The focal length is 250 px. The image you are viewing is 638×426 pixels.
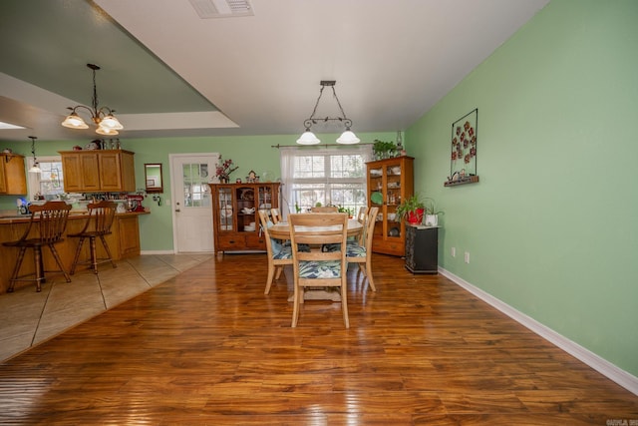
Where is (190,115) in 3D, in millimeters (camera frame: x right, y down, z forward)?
(-2270, -1731, 4410)

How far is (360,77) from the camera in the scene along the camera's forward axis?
9.05 feet

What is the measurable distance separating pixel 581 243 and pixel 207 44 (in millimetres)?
3123

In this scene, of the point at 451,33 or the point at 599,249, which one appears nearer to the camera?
the point at 599,249

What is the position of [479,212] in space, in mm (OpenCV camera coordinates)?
(1668, -10, 2578)

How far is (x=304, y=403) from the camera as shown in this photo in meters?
1.28

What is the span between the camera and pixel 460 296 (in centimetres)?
260

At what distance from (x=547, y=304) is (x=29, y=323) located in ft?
13.9

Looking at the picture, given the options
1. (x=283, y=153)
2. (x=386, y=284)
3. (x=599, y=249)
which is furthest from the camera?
(x=283, y=153)

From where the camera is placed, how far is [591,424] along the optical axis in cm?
113

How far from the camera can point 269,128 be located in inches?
181

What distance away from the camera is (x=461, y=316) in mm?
2170

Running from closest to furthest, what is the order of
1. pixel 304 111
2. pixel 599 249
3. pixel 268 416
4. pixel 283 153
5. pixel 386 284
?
pixel 268 416, pixel 599 249, pixel 386 284, pixel 304 111, pixel 283 153

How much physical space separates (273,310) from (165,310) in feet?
3.48

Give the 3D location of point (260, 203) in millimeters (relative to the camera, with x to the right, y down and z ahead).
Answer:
(-1148, -196, 4898)

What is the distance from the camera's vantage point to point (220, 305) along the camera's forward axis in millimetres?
2502

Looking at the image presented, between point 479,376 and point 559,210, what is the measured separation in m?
1.23

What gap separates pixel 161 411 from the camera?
1.25 m

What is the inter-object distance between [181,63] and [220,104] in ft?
3.42

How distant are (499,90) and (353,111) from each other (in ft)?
6.48

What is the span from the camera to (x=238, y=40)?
6.83 feet

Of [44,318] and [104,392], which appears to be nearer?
[104,392]

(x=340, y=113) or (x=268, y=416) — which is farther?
(x=340, y=113)
